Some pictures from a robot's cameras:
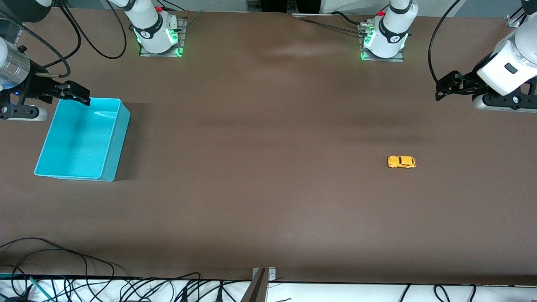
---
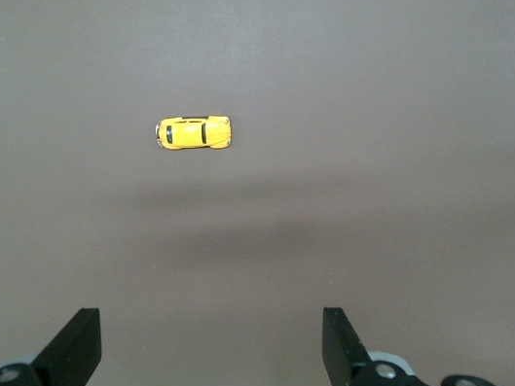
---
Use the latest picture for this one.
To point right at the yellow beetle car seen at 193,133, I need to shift 52mm to the left and 83mm up.
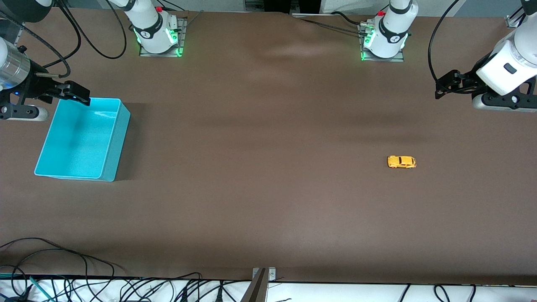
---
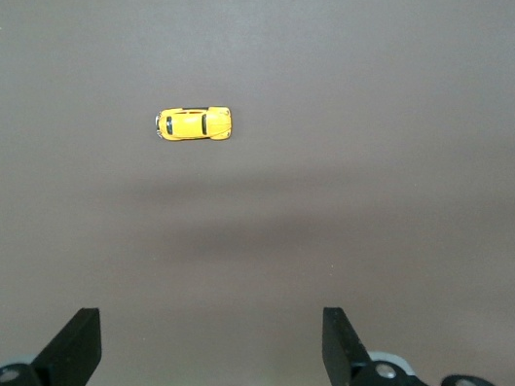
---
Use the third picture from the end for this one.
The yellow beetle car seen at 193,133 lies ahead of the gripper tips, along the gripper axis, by 384mm.
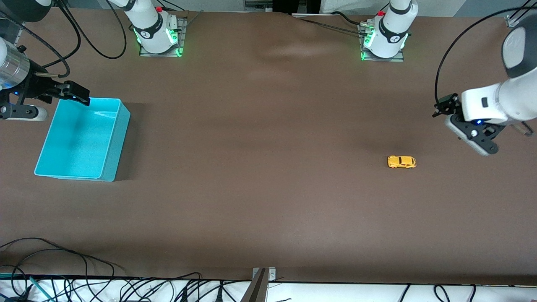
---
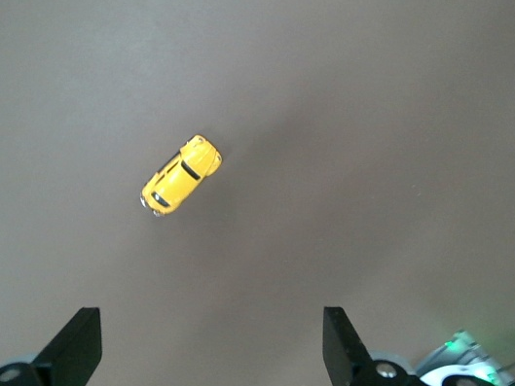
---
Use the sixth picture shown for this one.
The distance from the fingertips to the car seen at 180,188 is 287mm.
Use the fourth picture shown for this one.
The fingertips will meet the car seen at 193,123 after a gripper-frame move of 52mm to the left, 97mm up and 381mm forward.
